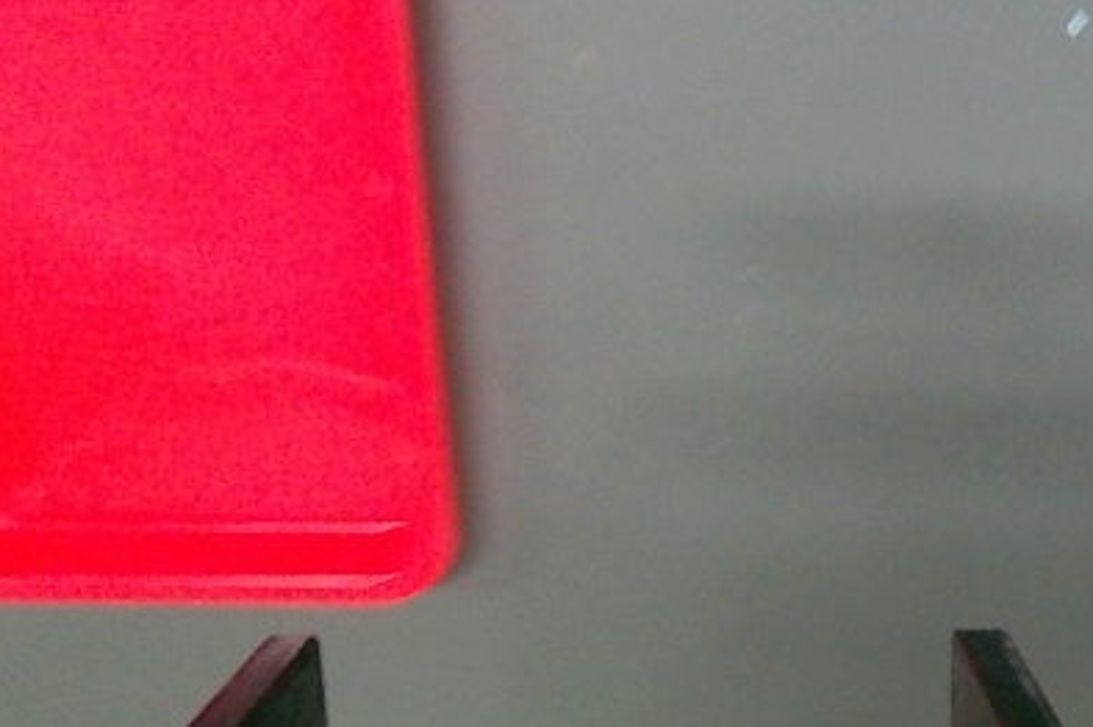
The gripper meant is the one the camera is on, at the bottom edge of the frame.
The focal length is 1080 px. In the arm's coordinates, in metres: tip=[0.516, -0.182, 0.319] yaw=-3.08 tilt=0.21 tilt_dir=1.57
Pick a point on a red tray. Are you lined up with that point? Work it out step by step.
Red tray: pixel (126, 228)
Spot straight below the gripper: (695, 222)
Offset right in the picture ≈ -0.253 m
Offset up in the picture ≈ 0.002 m
Picture right, in the arm's axes = (cos(yaw), sin(yaw)) = (cos(-3.08), sin(-3.08)) = (-0.998, -0.062)
Picture up, in the arm's axes = (-sin(yaw), cos(yaw)) = (0.062, -0.998)
Move = offset right × picture right + offset up × picture up = -0.253 × (-0.998, -0.062) + 0.002 × (0.062, -0.998) = (0.253, 0.014) m
Target = tip + move = (0.516, -0.182) + (0.253, 0.014) = (0.769, -0.168) m
Distance to move = √(0.253² + 0.014²) = 0.253 m
Lined up (within 0.02 m)? 0.253 ≥ 0.02, so no
